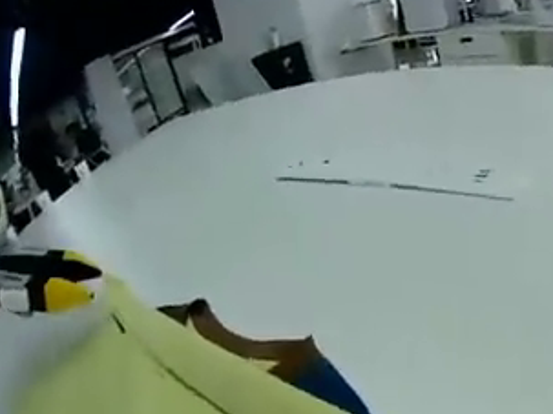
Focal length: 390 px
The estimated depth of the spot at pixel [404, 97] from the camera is 66.6 cm.
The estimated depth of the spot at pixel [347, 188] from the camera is 38.8 cm.
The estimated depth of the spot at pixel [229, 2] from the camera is 305.4 cm.
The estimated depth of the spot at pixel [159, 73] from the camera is 632.8 cm.
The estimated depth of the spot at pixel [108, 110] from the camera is 611.1 cm.
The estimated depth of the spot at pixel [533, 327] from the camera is 15.6 cm.
